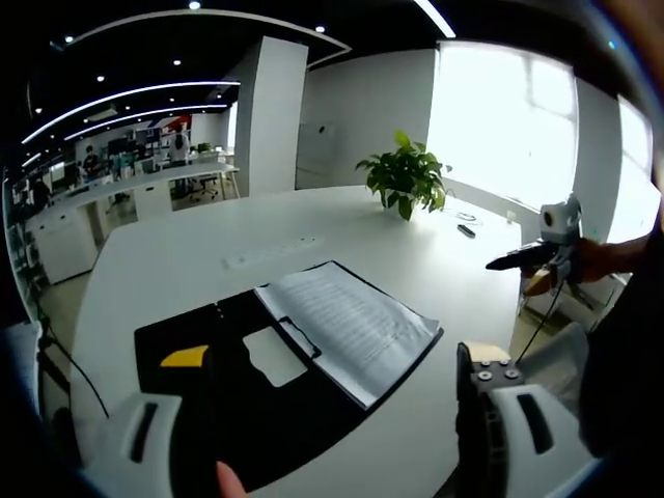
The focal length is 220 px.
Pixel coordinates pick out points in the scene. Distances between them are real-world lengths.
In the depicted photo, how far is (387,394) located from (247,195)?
292.5 cm

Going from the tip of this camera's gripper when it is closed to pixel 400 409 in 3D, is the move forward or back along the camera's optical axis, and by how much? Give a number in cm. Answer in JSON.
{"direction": "forward", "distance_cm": 11.0}

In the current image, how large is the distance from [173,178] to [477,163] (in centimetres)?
319.3

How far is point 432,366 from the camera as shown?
0.288m

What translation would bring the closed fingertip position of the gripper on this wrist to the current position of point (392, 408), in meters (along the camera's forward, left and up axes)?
(0.111, -0.073, -0.154)

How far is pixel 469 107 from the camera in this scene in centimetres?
169.8

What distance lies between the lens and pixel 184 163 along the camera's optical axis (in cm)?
341.5

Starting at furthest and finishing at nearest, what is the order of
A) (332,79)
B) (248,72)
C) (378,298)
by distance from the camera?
(332,79) > (248,72) > (378,298)

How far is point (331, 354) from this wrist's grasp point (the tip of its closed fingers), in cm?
20.7

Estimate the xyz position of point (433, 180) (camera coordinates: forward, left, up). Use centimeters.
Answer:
(82.7, -41.4, 28.9)

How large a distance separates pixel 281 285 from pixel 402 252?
382 mm

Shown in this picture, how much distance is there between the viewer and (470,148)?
187.6 cm

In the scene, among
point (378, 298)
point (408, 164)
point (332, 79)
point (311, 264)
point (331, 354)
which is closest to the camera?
point (331, 354)

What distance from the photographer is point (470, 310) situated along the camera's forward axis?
16.26 inches

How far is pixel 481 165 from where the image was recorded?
6.054 feet

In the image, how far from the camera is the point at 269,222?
751 millimetres

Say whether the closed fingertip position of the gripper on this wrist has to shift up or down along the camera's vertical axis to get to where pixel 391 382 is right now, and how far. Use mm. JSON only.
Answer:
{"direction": "down", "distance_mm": 129}

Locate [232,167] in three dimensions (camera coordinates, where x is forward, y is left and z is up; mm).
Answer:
(2268, 1209, 959)

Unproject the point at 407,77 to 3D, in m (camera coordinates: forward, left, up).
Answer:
(2.037, -0.918, 2.177)

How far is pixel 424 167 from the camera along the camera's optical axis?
803mm

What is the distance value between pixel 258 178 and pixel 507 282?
286.3 cm

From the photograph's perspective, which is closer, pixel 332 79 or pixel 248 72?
pixel 248 72

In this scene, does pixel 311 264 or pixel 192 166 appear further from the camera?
pixel 192 166

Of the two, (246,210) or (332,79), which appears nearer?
(246,210)

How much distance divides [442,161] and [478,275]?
208.6 centimetres

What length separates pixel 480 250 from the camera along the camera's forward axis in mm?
728

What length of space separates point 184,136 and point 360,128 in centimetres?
349.3
